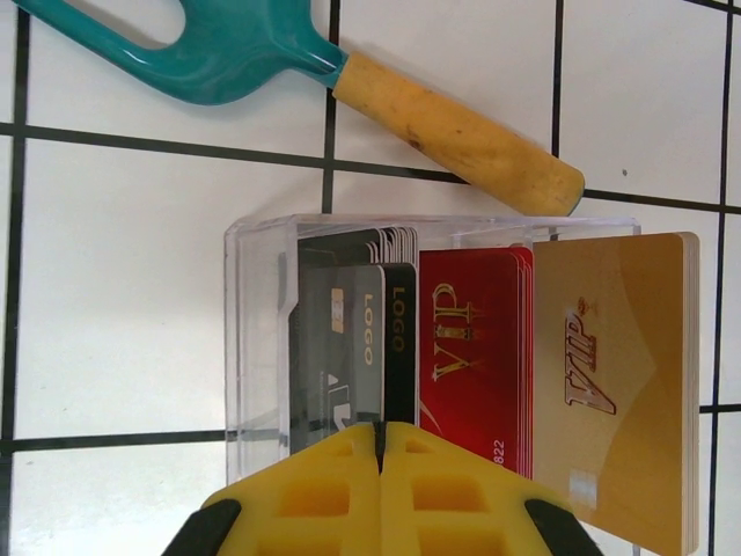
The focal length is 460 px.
the on-screen vertical direction for getting the pale wooden handle to the tan card @ [610, 396] is down
For the red card @ [475, 321] to get to the tan card @ [610, 396], it must be dragged across the image to the right.
Along the image's vertical axis, the red card @ [475, 321] is displaced from the pale wooden handle in this direction: down.
